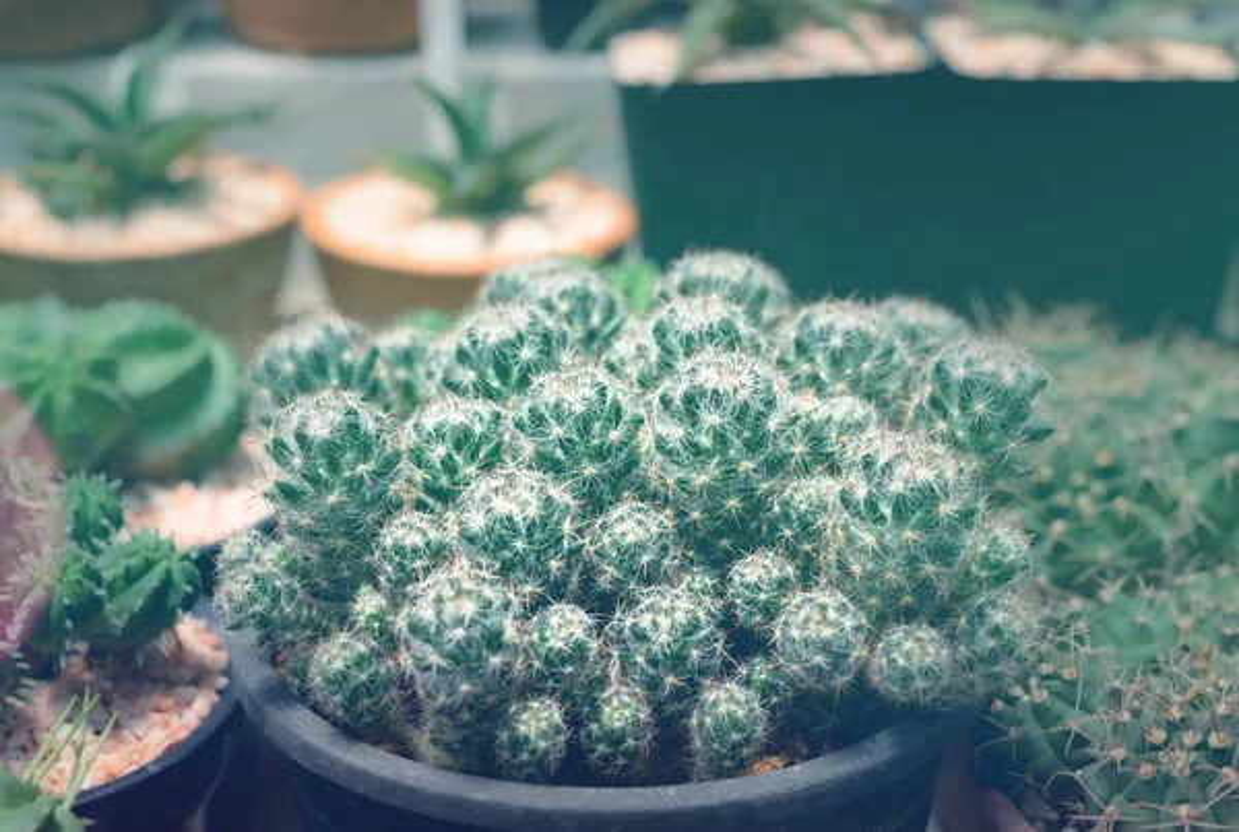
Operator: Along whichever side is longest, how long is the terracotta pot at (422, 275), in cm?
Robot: 8.2 centimetres
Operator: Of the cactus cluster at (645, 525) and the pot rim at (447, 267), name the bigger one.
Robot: The cactus cluster
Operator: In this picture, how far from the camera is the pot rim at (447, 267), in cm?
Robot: 50.6 centimetres
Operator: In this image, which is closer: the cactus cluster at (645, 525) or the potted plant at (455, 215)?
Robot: The cactus cluster
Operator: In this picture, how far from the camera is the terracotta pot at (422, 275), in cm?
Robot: 50.6 centimetres
